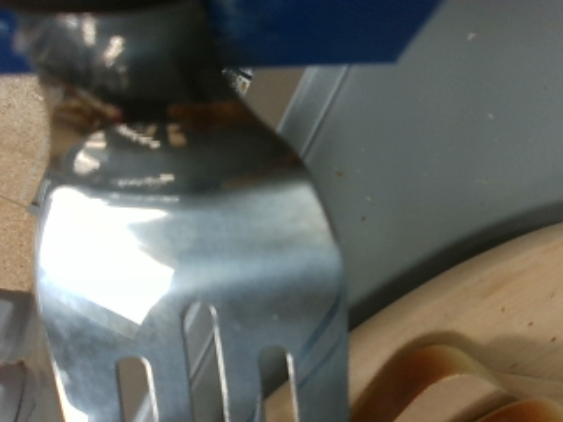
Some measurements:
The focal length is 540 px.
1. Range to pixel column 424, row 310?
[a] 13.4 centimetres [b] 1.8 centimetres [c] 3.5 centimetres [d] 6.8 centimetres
[a] 13.4 centimetres
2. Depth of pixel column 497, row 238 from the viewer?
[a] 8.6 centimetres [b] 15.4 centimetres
[b] 15.4 centimetres
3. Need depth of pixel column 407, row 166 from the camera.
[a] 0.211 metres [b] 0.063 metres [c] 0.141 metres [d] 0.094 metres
[c] 0.141 metres
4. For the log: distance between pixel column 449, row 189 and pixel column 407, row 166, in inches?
0.6 inches
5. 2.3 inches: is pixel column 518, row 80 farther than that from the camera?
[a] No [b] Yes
[b] Yes
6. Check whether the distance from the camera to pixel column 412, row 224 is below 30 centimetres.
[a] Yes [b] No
[a] Yes
